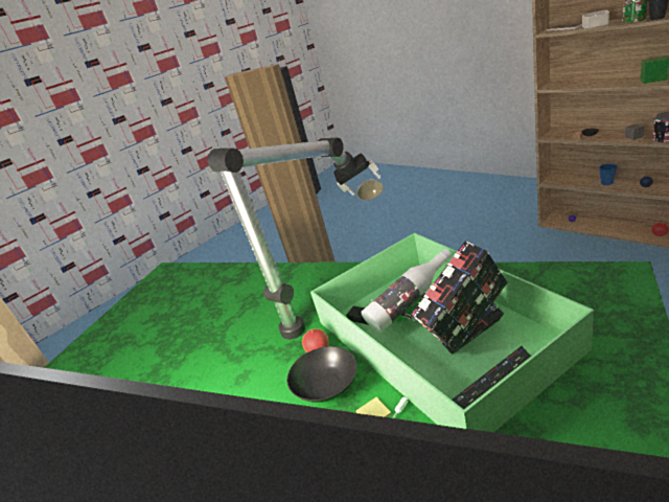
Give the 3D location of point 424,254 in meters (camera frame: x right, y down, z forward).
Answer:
(0.292, 0.012, 1.502)

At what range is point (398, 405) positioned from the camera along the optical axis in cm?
106.6

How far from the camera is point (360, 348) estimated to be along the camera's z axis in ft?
4.002

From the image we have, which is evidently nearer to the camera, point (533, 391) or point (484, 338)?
point (533, 391)

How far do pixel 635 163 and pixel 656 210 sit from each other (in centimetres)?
27.7

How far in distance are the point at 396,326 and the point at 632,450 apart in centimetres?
60.8

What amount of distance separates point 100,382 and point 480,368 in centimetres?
82.9

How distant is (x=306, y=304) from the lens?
4.976 feet

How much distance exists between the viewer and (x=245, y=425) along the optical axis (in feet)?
1.780

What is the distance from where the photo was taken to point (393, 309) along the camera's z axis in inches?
48.16

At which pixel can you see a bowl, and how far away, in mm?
(322, 373), 1225 mm

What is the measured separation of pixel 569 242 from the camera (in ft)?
8.377

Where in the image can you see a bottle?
[402, 293]

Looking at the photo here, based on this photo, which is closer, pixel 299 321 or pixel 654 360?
pixel 654 360

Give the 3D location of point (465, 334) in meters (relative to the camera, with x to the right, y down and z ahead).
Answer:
(0.317, 0.201, 1.127)

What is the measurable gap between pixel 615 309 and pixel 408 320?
1.720 ft

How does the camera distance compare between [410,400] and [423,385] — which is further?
[410,400]

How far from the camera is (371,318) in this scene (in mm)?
1213

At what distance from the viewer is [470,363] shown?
1136mm

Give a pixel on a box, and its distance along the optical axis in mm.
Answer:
[460,296], 1051 mm
